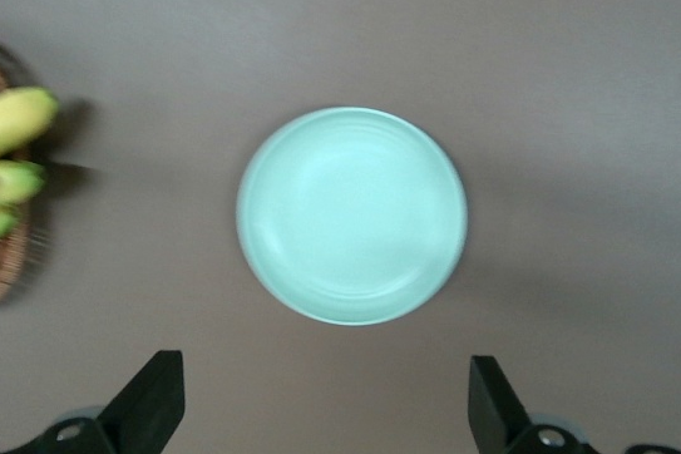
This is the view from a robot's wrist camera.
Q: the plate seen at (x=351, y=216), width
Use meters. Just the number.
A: 0.204
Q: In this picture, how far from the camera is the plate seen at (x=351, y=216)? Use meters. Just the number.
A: 0.451
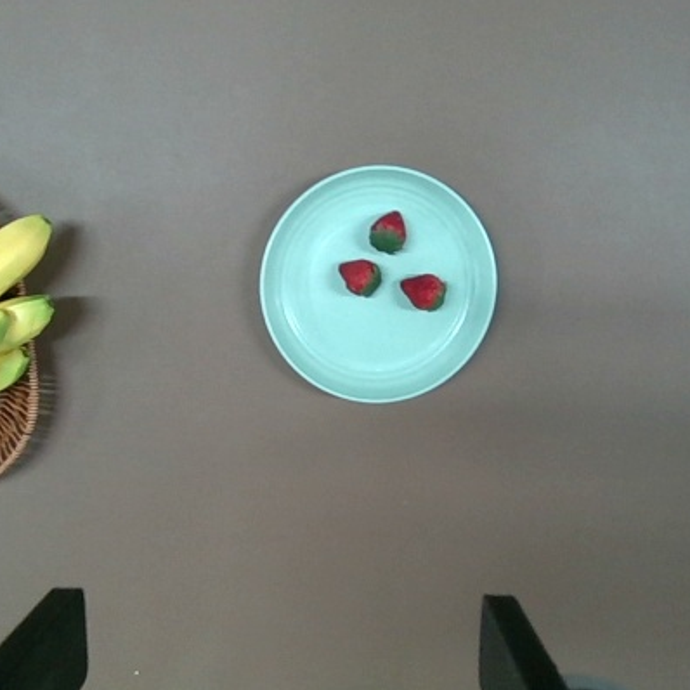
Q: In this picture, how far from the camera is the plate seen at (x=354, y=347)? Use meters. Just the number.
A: 0.594
